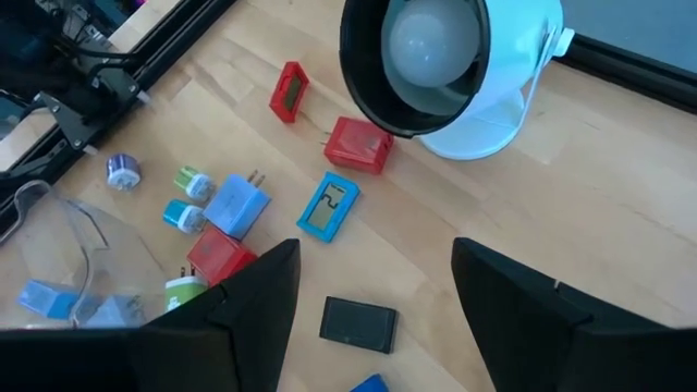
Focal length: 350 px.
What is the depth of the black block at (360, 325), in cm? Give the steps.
Physical size ≈ 6.2 cm
Opposite edges: (323, 318), (394, 332)
Apparent size = sqrt((394 - 323)^2 + (332 - 318)^2) = 72 px
Depth = focal length * physical size / apparent size = 350 * 6.2 / 72 = 30.1 cm
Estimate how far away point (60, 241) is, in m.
0.46
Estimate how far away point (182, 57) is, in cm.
53.5
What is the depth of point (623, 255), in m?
0.27
